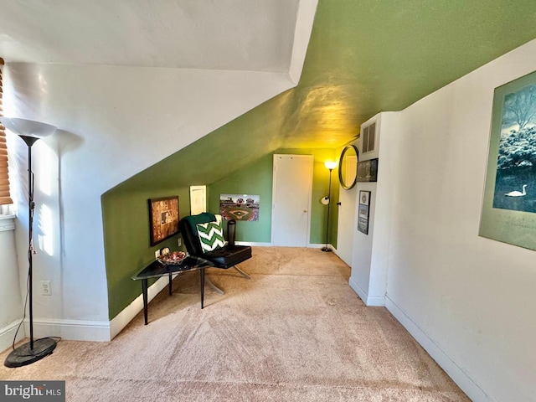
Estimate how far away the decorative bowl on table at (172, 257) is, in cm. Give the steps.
Edges: (157, 257), (187, 256)
True span ≈ 31.0 cm
Apparent span = √((187 − 157)² + (257 − 256)²) = 30 px
Focal length ≈ 220 px
Distance from the camera = focal length × true span / apparent span = 220 × 31.0 / 30 = 227.3 cm
